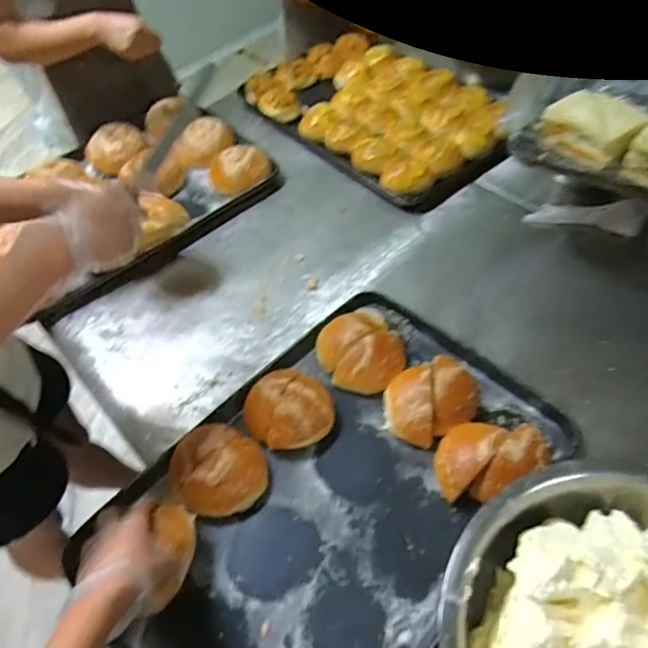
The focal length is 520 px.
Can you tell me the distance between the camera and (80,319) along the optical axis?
3.047 ft

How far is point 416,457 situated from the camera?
721 millimetres

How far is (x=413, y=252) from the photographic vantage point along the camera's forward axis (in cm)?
93.7

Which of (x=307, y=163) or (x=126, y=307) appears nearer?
(x=126, y=307)

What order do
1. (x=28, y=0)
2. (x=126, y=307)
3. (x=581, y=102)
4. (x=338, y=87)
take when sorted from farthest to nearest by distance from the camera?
(x=338, y=87), (x=28, y=0), (x=126, y=307), (x=581, y=102)

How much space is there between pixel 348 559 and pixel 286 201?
0.70 m

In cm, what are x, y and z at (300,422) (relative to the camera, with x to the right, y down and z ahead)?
(-3.2, 13.4, 69.8)

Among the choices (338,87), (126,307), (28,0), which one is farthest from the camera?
(338,87)

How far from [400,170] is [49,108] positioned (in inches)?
34.29

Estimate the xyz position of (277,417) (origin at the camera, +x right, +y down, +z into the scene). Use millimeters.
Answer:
(-63, 127, 699)

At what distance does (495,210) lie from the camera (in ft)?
3.19

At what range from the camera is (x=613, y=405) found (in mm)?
740

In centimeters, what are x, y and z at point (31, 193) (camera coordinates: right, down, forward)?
(-50.4, -22.6, 88.8)

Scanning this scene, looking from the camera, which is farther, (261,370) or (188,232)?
(188,232)

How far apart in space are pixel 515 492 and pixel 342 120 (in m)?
0.84

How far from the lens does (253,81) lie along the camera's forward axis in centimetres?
127.9

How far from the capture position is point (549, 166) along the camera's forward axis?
78.4 cm

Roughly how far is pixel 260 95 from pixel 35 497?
3.097ft

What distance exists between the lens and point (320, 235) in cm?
99.4

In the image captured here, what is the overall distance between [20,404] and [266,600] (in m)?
0.49

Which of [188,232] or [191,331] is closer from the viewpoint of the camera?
[191,331]

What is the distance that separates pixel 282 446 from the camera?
0.71 meters

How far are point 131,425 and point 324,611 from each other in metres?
0.40
